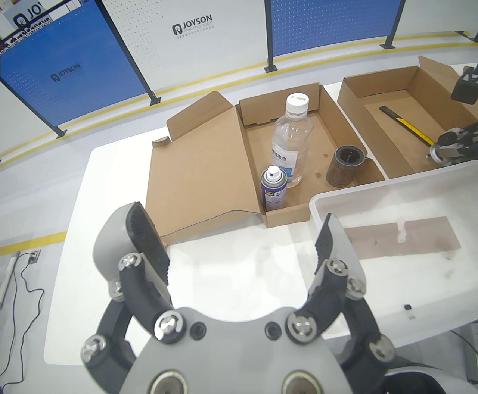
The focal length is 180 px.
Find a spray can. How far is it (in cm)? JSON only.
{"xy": [275, 188], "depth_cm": 28.9}
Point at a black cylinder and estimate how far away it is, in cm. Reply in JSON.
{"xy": [345, 166], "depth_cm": 31.1}
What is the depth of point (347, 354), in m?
0.065
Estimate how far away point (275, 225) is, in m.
0.348
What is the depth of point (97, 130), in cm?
223.6
